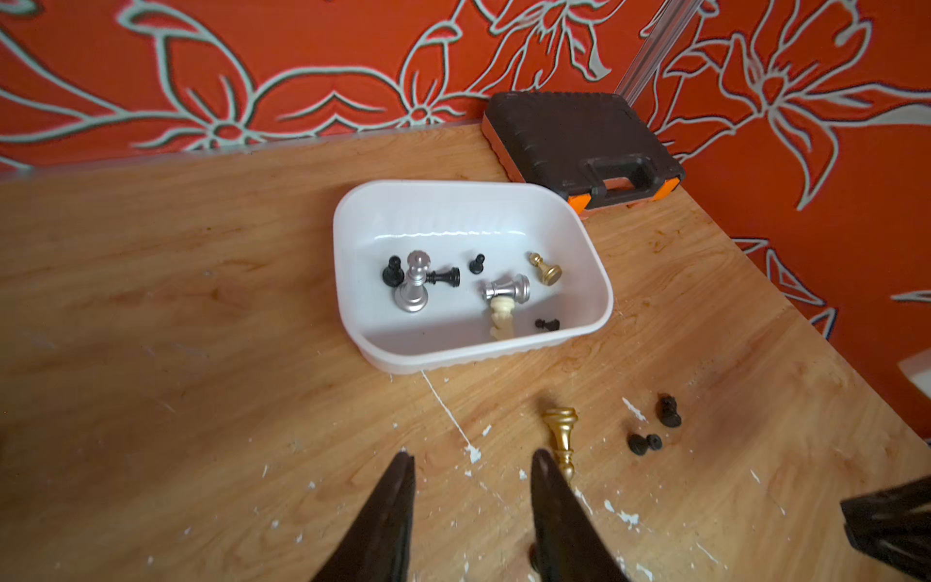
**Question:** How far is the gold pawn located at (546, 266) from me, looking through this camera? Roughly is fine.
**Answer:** 37 cm, roughly.

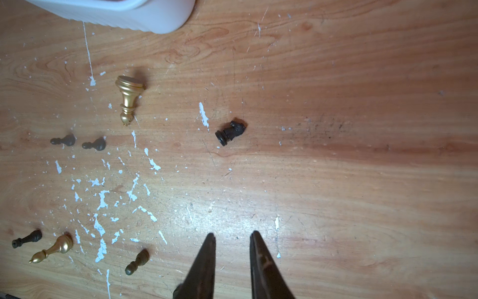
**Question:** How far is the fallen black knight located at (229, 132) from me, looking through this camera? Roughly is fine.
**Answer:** 18 cm, roughly.

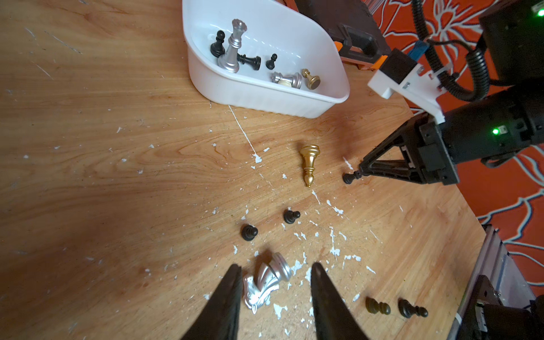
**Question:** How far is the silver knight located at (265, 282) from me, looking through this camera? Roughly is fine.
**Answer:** 19 cm, roughly.

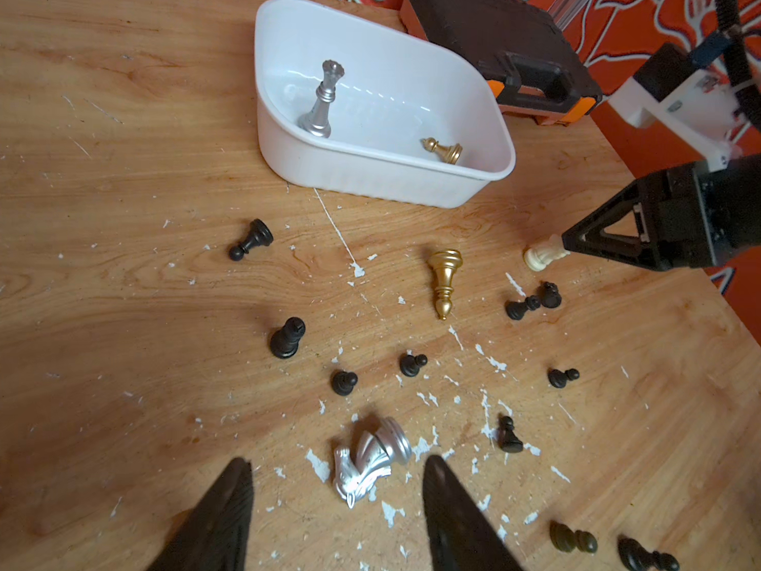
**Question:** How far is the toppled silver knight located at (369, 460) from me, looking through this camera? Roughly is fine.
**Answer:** 21 cm, roughly.

